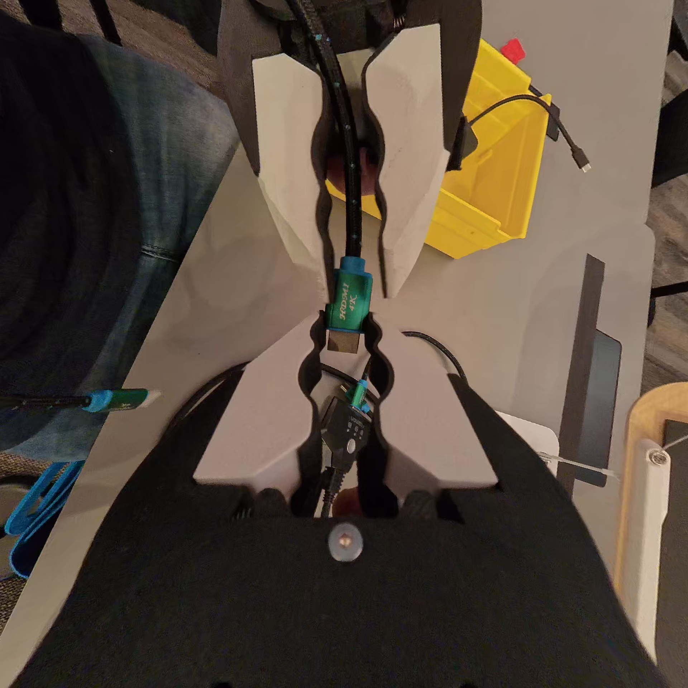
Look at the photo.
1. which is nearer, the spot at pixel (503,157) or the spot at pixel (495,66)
the spot at pixel (495,66)
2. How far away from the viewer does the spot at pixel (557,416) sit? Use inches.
17.9 inches
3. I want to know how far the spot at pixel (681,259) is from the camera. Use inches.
73.8 inches
